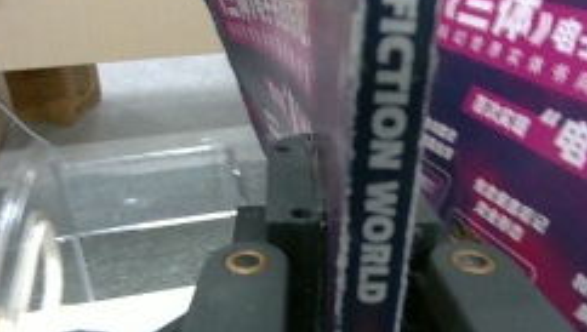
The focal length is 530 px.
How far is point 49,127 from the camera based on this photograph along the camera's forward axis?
174.0 centimetres

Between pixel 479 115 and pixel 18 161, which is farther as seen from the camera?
pixel 18 161

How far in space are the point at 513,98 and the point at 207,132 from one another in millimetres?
1645

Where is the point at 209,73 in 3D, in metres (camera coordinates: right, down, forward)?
(-0.342, -0.376, 2.128)

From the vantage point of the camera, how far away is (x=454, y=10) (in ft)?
0.599

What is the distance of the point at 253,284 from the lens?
7.1 centimetres

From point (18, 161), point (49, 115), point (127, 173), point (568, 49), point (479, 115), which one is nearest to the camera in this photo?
point (568, 49)

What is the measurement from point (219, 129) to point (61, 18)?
634mm

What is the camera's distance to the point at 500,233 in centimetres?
16.8

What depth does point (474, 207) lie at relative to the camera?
179 millimetres

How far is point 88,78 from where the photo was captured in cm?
182.4

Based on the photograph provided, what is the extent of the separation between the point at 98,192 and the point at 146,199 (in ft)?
0.072

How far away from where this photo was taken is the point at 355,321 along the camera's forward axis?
0.069 meters

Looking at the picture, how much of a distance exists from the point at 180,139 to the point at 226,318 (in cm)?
169.9

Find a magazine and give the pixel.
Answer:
(389, 93)

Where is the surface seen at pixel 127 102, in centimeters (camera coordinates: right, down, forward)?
(-60.5, -23.0, 189.8)

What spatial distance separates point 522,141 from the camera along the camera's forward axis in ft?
0.524

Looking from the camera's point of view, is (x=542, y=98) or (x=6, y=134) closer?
(x=542, y=98)
